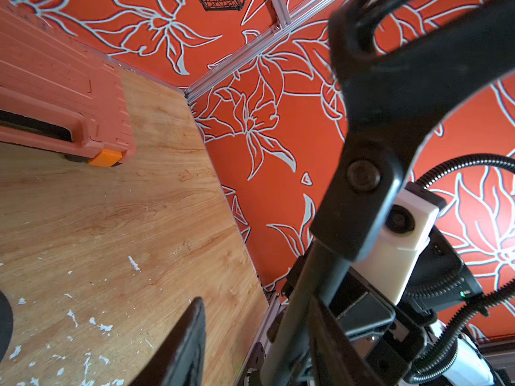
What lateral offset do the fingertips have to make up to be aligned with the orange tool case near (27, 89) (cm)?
left: 29 centimetres
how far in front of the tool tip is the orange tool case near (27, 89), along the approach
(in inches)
9 inches
